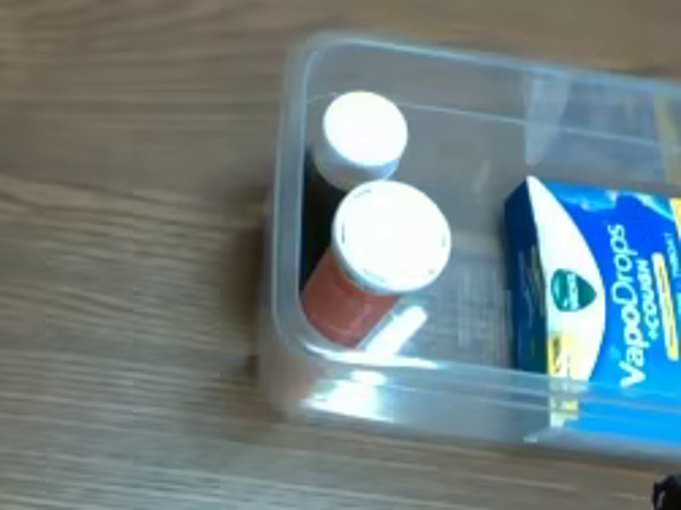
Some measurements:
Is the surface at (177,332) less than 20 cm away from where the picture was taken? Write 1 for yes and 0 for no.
0
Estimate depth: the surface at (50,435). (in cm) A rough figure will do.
I'd say 34 cm.
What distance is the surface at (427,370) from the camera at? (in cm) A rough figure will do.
Approximately 29 cm.
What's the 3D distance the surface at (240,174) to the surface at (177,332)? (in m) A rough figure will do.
About 0.08 m apart.
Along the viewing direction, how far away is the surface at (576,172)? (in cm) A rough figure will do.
41 cm, roughly.
